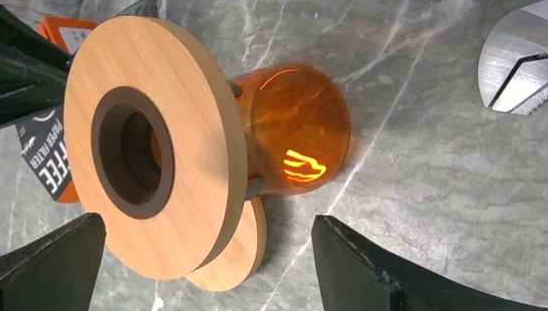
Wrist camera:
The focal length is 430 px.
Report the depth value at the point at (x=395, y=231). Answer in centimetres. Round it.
The point at (x=395, y=231) lies at roughly 28cm from the camera.
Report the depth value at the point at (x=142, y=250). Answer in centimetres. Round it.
The point at (x=142, y=250) lies at roughly 20cm from the camera.
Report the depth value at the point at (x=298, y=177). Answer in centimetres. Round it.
The point at (x=298, y=177) lies at roughly 26cm from the camera.
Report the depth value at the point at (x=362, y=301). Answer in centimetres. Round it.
The point at (x=362, y=301) lies at roughly 10cm from the camera.
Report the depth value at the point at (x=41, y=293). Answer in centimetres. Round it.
The point at (x=41, y=293) lies at roughly 9cm from the camera.
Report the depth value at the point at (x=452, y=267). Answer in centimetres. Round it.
The point at (x=452, y=267) lies at roughly 26cm from the camera.
